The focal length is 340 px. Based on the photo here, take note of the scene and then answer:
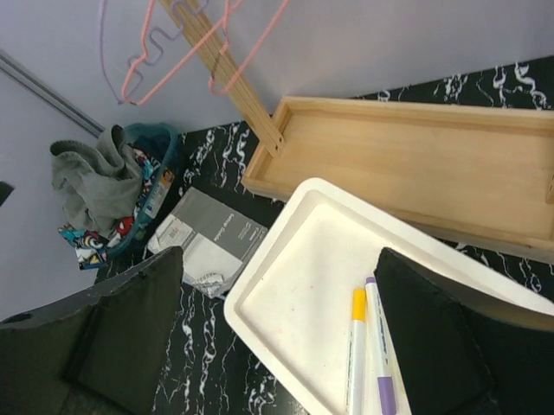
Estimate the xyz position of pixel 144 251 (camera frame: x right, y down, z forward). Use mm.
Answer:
(-335, 98, 832)

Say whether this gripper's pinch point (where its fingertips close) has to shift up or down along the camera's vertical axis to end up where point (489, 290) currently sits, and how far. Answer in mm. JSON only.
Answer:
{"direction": "down", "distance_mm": 46}

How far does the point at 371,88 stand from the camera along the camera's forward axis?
2.470ft

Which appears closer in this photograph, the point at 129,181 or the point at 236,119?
the point at 129,181

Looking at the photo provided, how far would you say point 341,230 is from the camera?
1.263ft

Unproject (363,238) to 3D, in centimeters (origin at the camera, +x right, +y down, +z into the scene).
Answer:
(9.0, 2.9, 37.1)

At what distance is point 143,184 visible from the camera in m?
0.79

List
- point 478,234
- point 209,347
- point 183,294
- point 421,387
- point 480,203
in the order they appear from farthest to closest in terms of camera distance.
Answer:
point 183,294 > point 209,347 > point 480,203 > point 478,234 > point 421,387

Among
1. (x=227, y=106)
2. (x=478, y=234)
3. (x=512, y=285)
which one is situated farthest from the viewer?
(x=227, y=106)

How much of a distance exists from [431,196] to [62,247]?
0.87 m

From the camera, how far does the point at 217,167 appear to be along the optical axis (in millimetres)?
854

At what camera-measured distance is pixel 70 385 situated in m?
0.07

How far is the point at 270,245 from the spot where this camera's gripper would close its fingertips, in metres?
0.24

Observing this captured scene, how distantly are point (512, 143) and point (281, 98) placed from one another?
1.566ft

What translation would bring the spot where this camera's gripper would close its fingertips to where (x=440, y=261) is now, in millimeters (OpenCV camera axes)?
(146, 26, 156)

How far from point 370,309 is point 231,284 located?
0.40 metres

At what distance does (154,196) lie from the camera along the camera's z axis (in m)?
0.81

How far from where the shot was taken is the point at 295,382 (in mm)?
330

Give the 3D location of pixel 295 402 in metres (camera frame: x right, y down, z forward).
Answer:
(0.025, 0.316, 0.556)

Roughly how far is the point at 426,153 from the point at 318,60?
0.944 ft

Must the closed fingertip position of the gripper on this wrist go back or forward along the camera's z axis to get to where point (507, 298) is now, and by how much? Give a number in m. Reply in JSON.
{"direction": "forward", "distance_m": 0.120}

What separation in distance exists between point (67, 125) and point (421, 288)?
1023 millimetres

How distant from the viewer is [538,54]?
63.6 centimetres

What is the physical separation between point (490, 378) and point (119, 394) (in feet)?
0.30

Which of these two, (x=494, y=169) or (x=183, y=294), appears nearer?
(x=494, y=169)

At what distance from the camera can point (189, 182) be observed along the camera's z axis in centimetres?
87.3

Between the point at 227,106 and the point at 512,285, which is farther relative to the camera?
the point at 227,106
